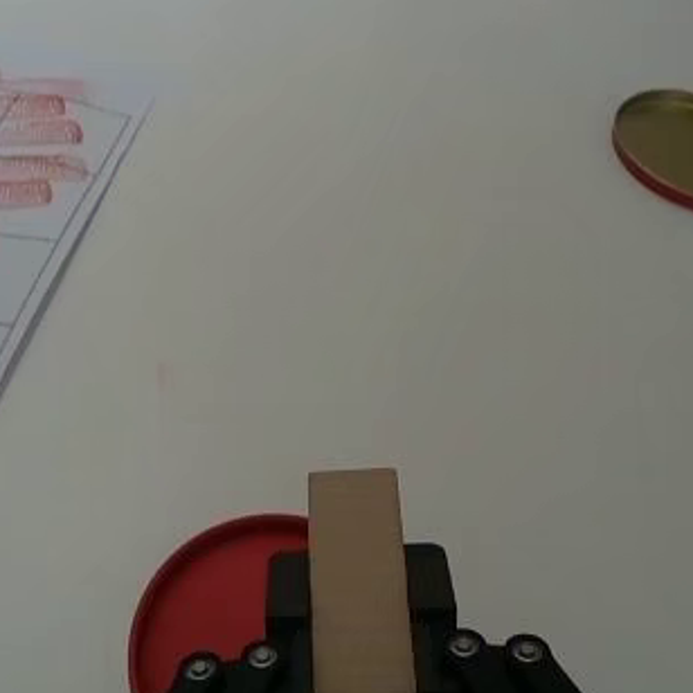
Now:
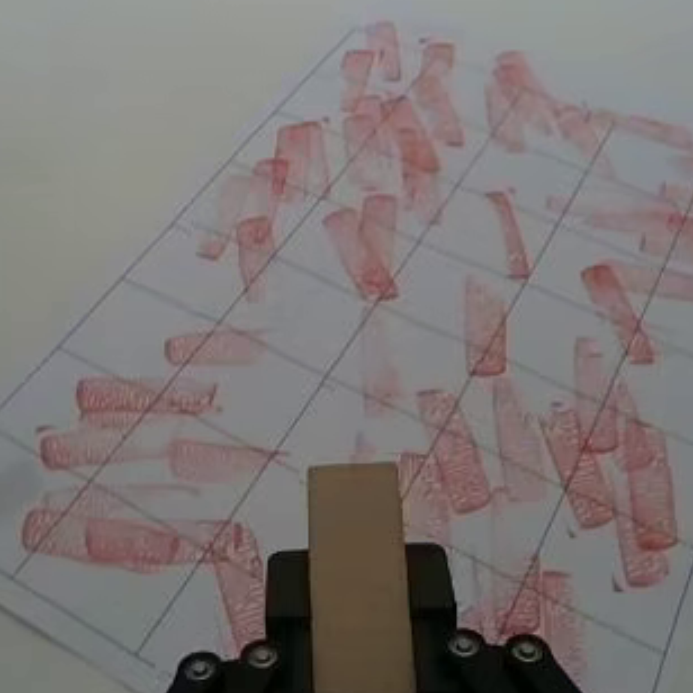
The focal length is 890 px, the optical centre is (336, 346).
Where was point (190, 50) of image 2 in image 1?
out of view
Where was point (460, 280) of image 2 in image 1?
out of view
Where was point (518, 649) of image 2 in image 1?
on the gripper
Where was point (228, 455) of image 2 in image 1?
out of view
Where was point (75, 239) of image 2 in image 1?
out of view
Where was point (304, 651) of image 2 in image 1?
on the gripper
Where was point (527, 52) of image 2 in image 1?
out of view
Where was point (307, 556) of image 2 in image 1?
on the gripper
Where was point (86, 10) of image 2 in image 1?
out of view
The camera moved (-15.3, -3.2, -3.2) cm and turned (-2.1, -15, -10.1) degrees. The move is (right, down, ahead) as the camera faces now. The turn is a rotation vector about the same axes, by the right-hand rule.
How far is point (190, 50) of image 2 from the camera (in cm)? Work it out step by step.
Same point in image 1: out of view, so can't triangulate
Depth by eye ≈ 36.9 cm
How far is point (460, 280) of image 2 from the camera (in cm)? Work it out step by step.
Same point in image 1: out of view, so can't triangulate
Depth by eye ≈ 30.6 cm
